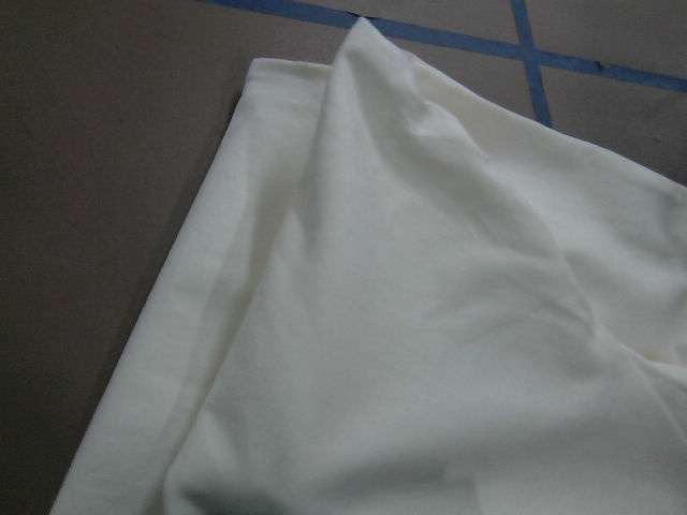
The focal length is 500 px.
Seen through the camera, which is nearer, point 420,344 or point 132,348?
point 132,348

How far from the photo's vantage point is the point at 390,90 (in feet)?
0.68

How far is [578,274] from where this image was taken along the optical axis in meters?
0.23

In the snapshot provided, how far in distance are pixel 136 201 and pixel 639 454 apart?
223mm

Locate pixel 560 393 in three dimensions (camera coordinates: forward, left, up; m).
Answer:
(0.200, -0.087, -0.053)

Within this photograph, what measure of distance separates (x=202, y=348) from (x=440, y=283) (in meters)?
0.09

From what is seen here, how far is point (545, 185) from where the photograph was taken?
9.32 inches

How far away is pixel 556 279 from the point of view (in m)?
0.21

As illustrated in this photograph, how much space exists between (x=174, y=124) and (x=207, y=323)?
7.9 cm

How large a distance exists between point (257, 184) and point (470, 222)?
0.09 meters

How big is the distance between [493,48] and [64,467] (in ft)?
0.84

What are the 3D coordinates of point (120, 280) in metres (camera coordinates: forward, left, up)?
(0.170, 0.076, -0.007)

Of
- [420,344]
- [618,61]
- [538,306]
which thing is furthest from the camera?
[618,61]

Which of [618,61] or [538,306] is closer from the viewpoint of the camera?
[538,306]

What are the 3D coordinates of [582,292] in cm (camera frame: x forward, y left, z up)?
(22.3, -10.6, -1.4)

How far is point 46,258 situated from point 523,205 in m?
0.18

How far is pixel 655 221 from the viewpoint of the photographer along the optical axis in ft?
0.83

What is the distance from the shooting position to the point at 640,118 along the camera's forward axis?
277 mm

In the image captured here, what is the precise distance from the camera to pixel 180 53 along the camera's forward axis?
0.20m

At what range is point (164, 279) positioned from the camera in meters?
0.17

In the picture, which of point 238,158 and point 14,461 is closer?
point 14,461

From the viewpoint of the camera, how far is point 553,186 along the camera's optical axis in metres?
0.24

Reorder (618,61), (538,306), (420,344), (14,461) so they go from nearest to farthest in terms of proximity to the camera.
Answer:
(14,461)
(420,344)
(538,306)
(618,61)
